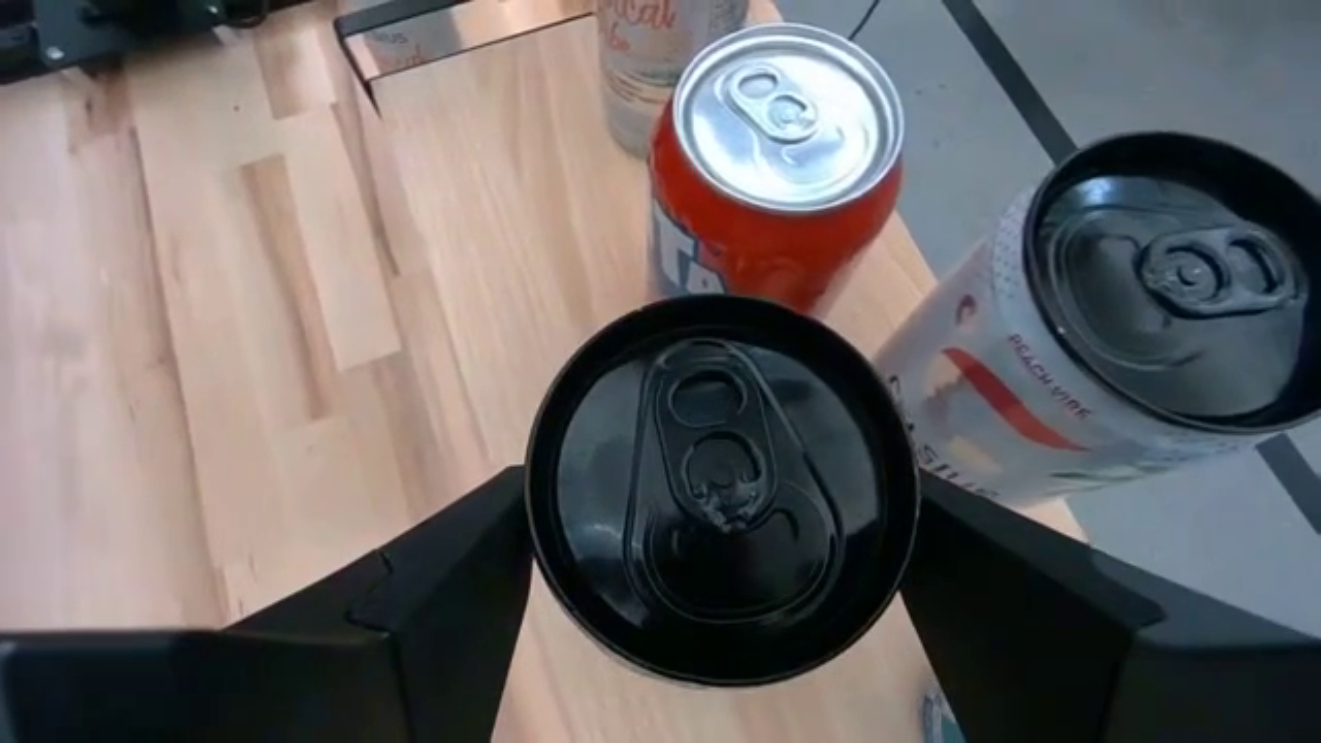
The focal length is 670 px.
[request] Is the white can at (657, 31) located up or down from the black-topped can at (723, 471), as seen in the picture?
(A) up
(B) down
[reply] A
[request] Would a finger opening of 80 millimeters be wide enough for the black-topped can at (723, 471)?
(A) Yes
(B) No
[reply] A
[request] The black-topped can at (723, 471) is fixed. To meet it, should the white can at (657, 31) go farther from the camera or closer to the camera? Select one of those two.
(A) closer
(B) farther
[reply] A
